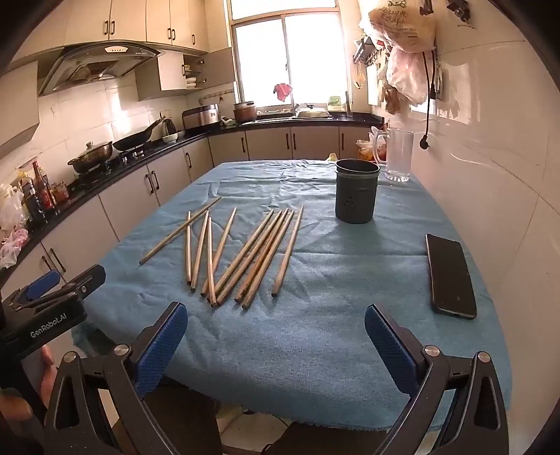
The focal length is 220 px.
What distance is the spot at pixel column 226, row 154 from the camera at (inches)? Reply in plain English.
The spot at pixel column 226, row 154 appears at a camera distance of 67.2 in.

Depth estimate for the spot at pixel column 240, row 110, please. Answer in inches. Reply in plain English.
From the lens, the spot at pixel column 240, row 110 is about 68.5 in away.

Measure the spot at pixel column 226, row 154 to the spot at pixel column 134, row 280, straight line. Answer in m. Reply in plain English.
The direct distance between the spot at pixel column 226, row 154 and the spot at pixel column 134, row 280 works out to 1.647 m.

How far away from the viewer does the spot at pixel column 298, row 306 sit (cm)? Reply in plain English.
The spot at pixel column 298, row 306 lies at roughly 23.8 cm from the camera.

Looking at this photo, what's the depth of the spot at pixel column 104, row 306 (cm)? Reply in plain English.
The spot at pixel column 104, row 306 lies at roughly 24.0 cm from the camera.

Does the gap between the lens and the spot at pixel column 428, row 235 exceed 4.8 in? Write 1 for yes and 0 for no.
1

